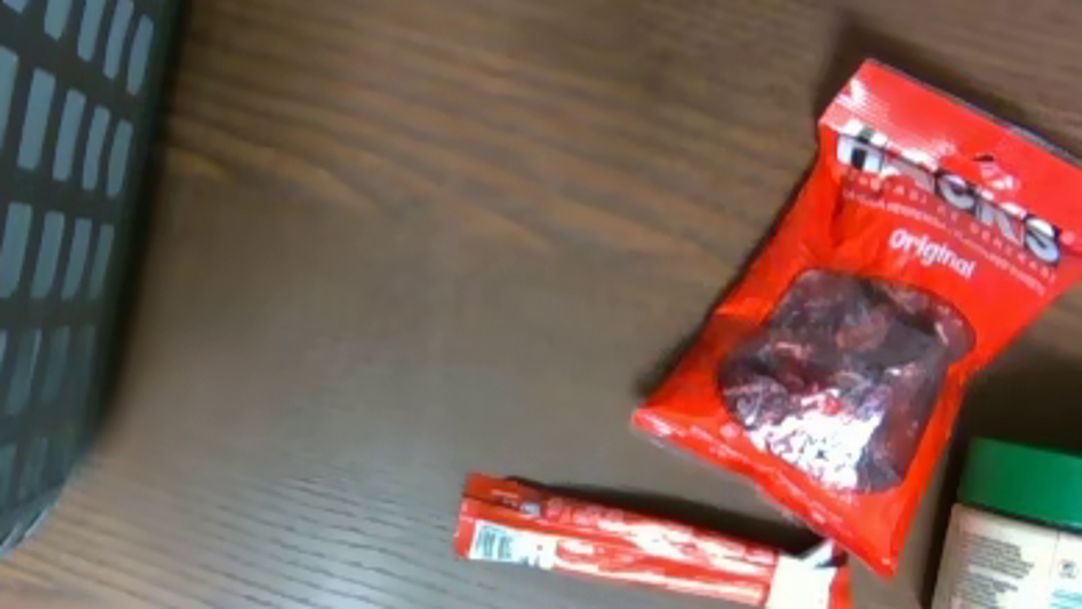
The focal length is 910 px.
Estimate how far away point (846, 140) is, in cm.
32.4
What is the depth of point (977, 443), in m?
0.317
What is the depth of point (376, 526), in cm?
36.6
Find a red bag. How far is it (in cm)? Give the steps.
Pixel: (949, 223)
Edges: (771, 495), (1003, 125)
Size in the image = sqrt((1003 - 771)^2 + (495 - 125)^2) = 437 px
Actual size ≈ 15.3 cm
Distance = focal length * actual size / size in the image = 910 * 15.3 / 437 = 31.9 cm
